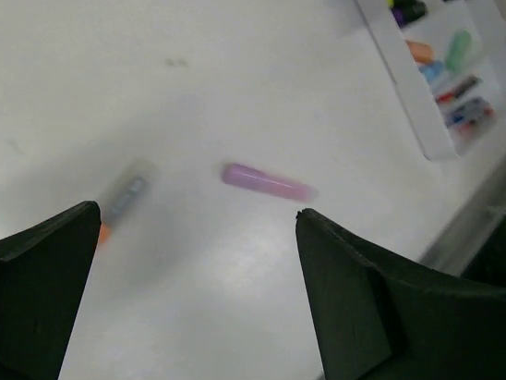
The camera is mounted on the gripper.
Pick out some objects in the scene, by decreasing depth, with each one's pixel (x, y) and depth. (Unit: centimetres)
1. red marker: [468, 83], 59.4 cm
2. green marker: [461, 43], 58.2 cm
3. blue marker: [431, 71], 53.7 cm
4. orange marker: [422, 53], 53.2 cm
5. purple marker: [404, 16], 52.1 cm
6. purple marker: [238, 175], 37.8 cm
7. orange marker: [128, 192], 33.6 cm

